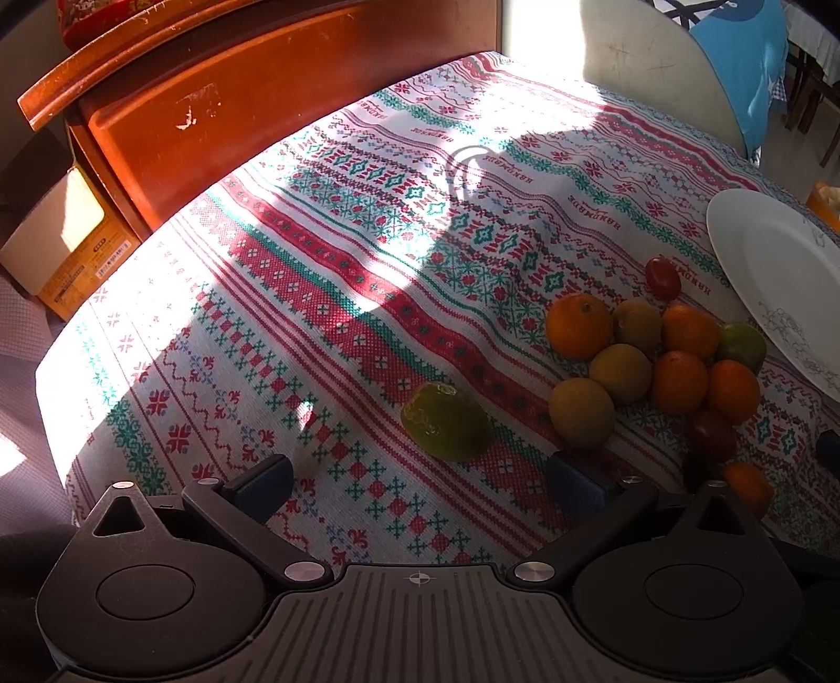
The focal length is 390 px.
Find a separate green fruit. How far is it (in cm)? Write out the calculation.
Pixel: (441, 418)
Edges: (412, 395), (483, 452)
Size in the image = sqrt((483 - 412)**2 + (452 - 395)**2) = 91 px
True size ~ 3.5 cm
Distance from the camera = focal length * true size / size in the image = 390 * 3.5 / 91 = 15.0 cm
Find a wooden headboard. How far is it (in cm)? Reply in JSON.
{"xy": [164, 114], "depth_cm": 18.4}
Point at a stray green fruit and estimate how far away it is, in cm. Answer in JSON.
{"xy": [742, 342], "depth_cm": 14.6}
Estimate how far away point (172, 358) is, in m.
0.187
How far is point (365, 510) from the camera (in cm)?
14.8
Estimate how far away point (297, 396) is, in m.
0.172
